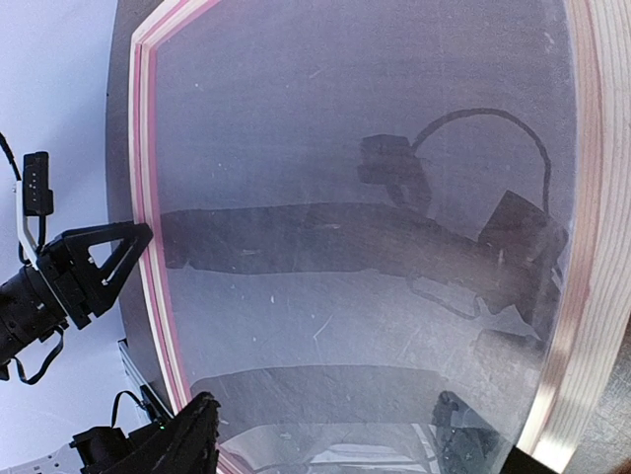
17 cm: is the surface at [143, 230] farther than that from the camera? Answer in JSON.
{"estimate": true}
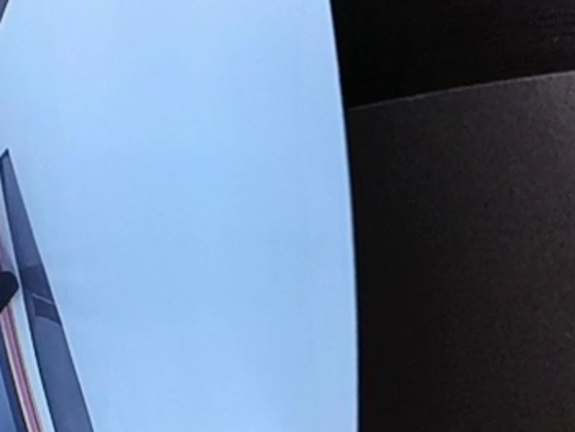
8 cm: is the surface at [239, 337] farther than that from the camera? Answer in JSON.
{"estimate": true}
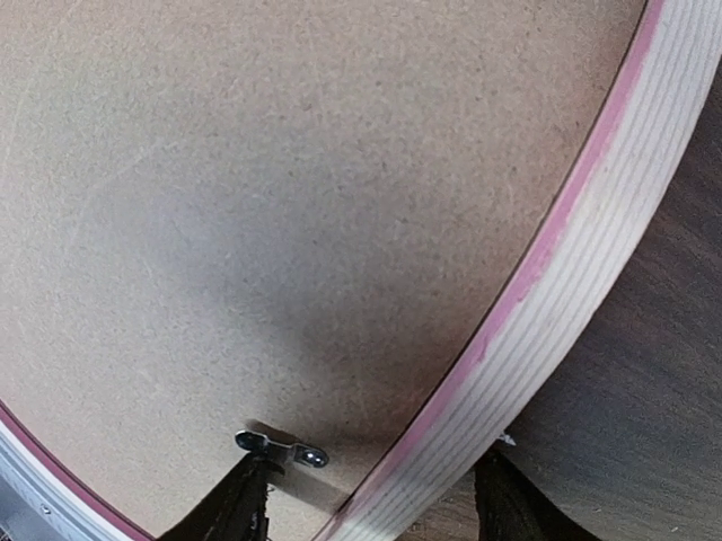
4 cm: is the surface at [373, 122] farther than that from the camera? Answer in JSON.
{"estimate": true}
